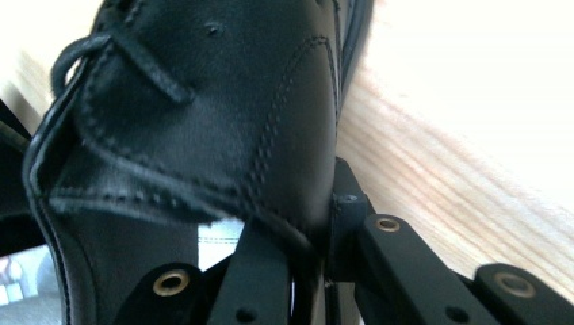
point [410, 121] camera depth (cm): 13
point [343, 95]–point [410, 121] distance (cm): 3
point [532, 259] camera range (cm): 11
